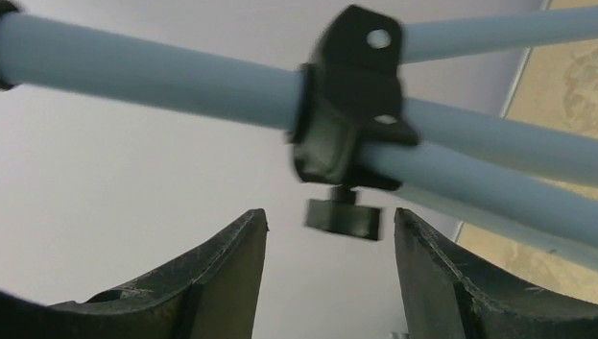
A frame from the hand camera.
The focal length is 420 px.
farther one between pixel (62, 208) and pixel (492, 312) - Pixel (62, 208).
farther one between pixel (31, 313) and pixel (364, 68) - Pixel (364, 68).
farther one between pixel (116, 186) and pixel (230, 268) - Pixel (116, 186).
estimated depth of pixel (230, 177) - 57.4 centimetres.
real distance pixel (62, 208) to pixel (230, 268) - 55.4 centimetres.
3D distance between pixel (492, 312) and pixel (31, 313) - 5.6 centimetres.
